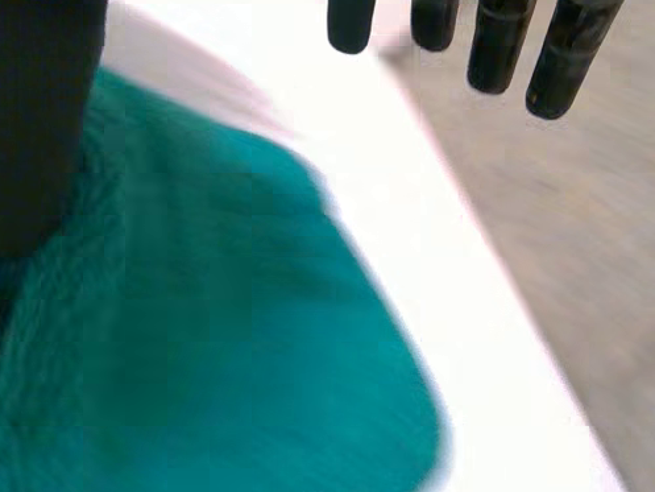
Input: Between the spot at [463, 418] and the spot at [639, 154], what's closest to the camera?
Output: the spot at [463, 418]
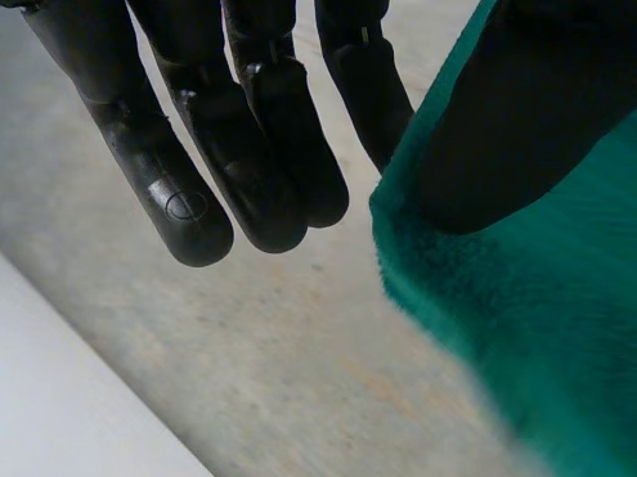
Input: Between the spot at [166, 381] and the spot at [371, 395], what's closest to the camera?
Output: the spot at [371, 395]
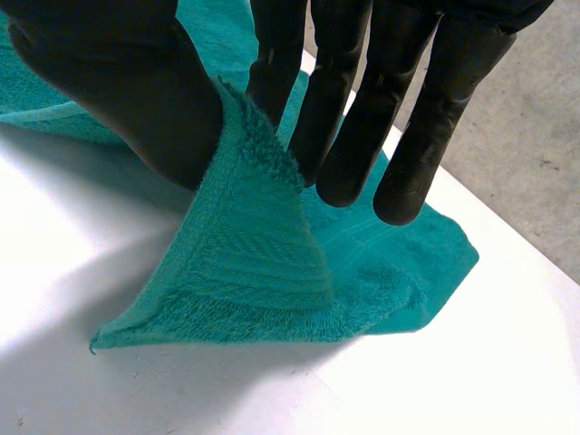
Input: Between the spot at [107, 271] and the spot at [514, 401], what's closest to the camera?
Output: the spot at [107, 271]
